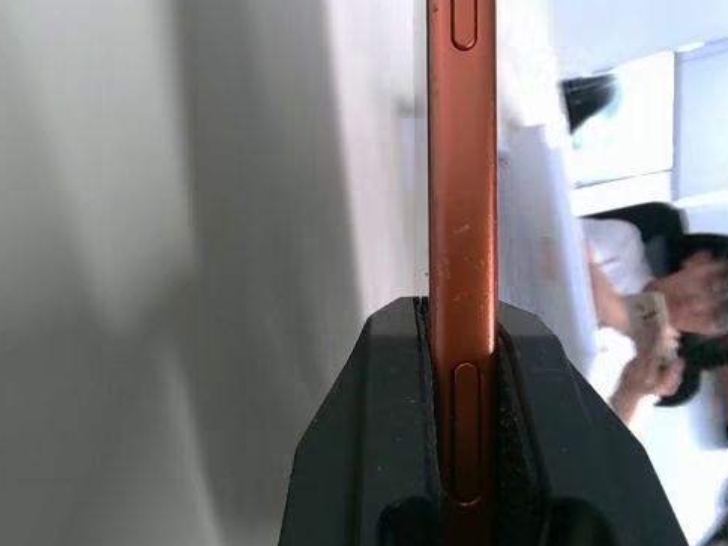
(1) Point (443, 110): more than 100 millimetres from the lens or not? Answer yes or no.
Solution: No.
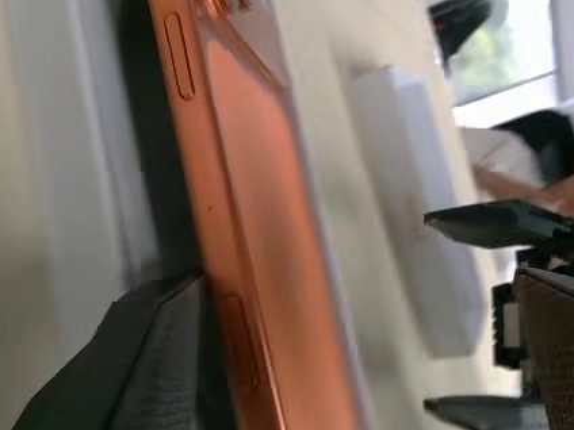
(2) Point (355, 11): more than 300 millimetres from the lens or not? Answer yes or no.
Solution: Yes.
